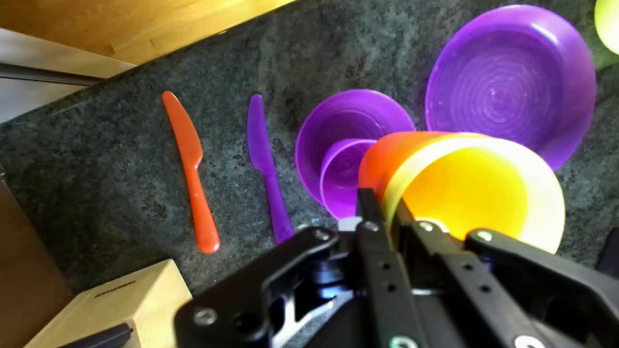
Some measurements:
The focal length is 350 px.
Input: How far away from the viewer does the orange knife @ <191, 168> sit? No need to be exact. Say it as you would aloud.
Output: Thirty-seven centimetres.
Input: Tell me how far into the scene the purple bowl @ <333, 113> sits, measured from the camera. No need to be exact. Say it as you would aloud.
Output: Thirty-seven centimetres.
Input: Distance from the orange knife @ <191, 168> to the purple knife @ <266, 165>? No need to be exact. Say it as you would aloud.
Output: Eight centimetres.
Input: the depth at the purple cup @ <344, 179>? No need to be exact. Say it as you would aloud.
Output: Thirty-eight centimetres.
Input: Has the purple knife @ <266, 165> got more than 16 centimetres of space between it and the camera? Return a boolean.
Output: True
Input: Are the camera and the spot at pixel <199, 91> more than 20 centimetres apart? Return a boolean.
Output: True
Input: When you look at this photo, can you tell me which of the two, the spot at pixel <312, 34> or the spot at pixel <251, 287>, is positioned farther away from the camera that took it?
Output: The spot at pixel <312, 34>.
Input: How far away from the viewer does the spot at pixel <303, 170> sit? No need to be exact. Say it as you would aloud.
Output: Thirty-five centimetres.
